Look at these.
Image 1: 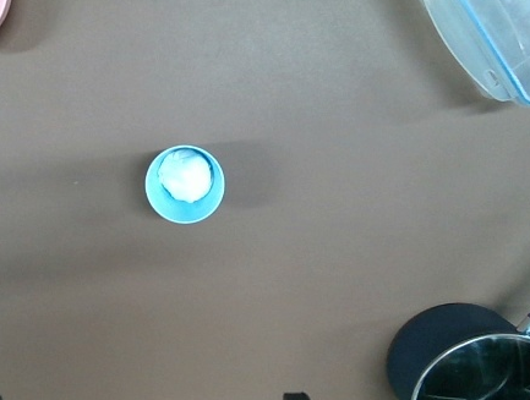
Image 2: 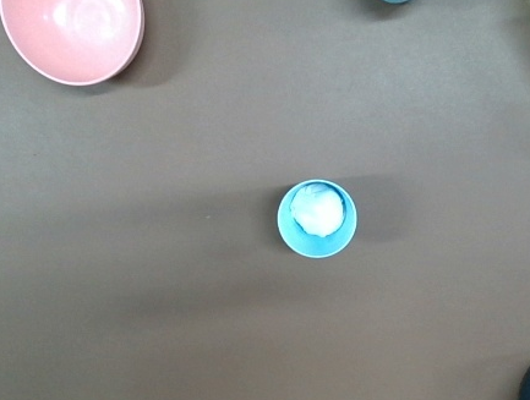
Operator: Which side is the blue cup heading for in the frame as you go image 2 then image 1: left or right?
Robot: left
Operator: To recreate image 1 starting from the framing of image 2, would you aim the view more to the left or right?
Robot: right
